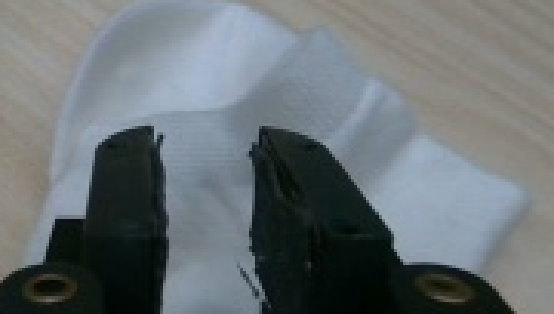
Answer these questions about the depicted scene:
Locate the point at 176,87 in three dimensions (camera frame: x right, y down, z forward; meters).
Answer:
(-0.023, -0.016, 0.150)

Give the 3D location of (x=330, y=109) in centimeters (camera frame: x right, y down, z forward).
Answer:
(1.1, -1.1, 15.3)

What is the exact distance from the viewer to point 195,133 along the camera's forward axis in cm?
13.9

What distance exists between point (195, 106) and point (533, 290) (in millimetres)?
85

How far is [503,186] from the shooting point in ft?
0.55

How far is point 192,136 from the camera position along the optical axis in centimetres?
14.0

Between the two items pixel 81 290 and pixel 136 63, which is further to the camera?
pixel 136 63

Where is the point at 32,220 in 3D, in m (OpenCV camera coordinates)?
(-0.055, 0.014, 0.144)

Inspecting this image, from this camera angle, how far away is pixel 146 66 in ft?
0.50

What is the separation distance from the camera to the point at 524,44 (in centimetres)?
19.2

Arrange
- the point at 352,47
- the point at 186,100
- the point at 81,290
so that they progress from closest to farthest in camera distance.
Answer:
the point at 81,290 < the point at 186,100 < the point at 352,47

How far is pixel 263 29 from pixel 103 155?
8.3 centimetres

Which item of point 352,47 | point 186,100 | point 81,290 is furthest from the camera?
point 352,47

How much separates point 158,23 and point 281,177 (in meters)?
0.08

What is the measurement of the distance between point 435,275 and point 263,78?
0.275 feet

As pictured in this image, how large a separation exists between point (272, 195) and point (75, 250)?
0.087 feet

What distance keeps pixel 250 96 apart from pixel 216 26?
0.083 feet

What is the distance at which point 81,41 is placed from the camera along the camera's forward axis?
168 mm

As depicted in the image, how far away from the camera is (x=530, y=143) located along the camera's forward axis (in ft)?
0.59

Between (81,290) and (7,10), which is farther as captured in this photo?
(7,10)

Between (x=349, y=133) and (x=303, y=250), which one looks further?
(x=349, y=133)

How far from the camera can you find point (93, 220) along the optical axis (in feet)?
0.25

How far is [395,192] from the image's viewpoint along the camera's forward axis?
0.16 m
